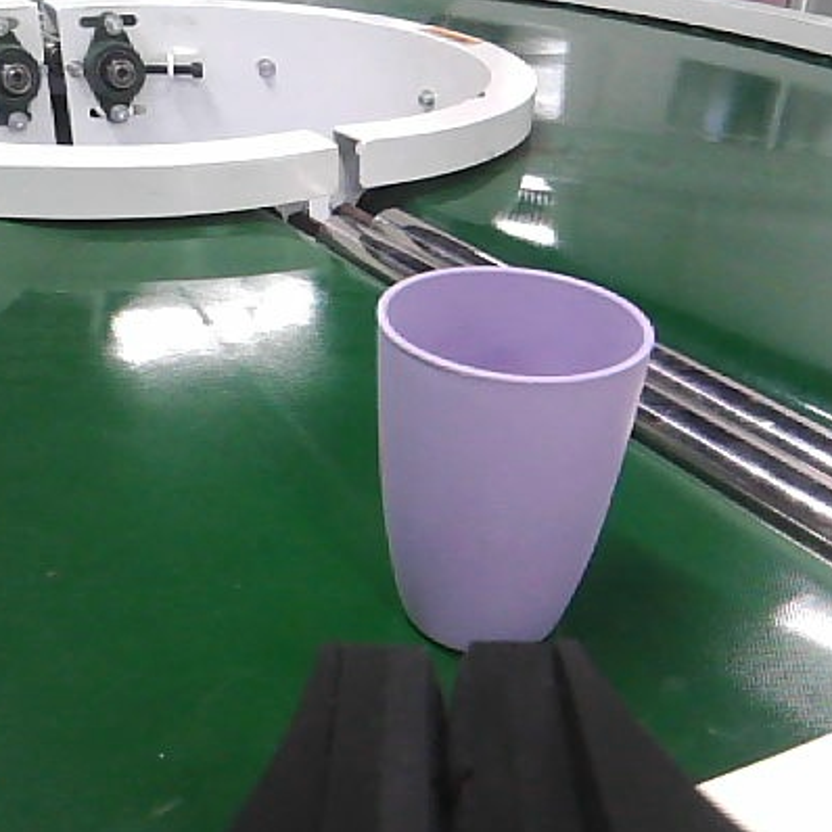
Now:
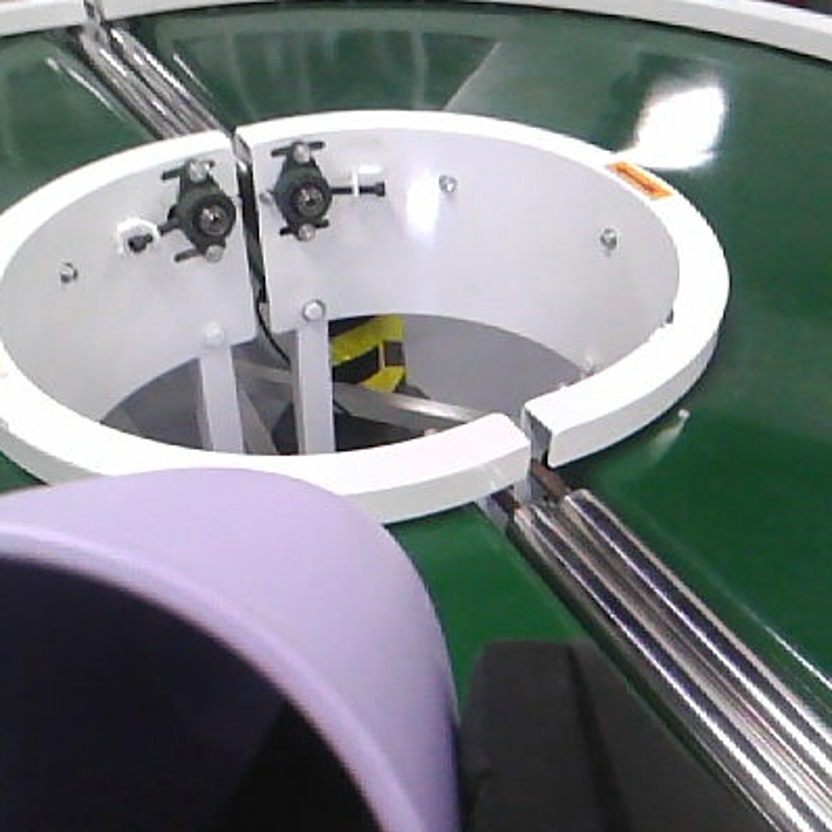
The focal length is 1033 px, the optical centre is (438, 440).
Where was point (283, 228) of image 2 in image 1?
[94, 110]
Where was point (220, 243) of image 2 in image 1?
[24, 111]
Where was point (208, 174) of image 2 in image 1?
[10, 31]
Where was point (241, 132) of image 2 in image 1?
[48, 1]
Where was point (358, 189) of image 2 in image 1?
[173, 69]
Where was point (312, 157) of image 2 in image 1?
[124, 31]
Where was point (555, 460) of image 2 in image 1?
[367, 179]
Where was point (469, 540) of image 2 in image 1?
[275, 234]
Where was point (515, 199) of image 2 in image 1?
[334, 77]
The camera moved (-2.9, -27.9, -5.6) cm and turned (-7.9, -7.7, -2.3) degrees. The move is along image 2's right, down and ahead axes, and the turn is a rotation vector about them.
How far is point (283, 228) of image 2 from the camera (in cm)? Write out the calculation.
Match in image 1: (94, 110)
Lens distortion: small
Corrected for the turn = (94, 110) rotated by (7.9, 7.7, 2.3) degrees = (244, -52)
Shift in y = -52 - 228 = -280 px
Pixels from centre = -52 - 440 = -492 px
Depth = (focal length · move down - pixels from centre · move ahead) / shift = (1033 · (-27.9) - (-492) · (-5.6)) / (-280) = (-28820.7 - 2755.2) / (-280) = -31575.9 / (-280) = 112.8 cm
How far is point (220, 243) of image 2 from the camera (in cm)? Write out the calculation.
Match in image 1: (24, 111)
Lens distortion: small
Corrected for the turn = (24, 111) rotated by (7.9, 7.7, 2.3) degrees = (176, -50)
Shift in y = -50 - 243 = -293 px
Pixels from centre = -50 - 440 = -490 px
Depth = (focal length · move down - pixels from centre · move ahead) / shift = (1033 · (-27.9) - (-490) · (-5.6)) / (-293) = (-28820.7 - 2744) / (-293) = -31564.7 / (-293) = 107.7 cm
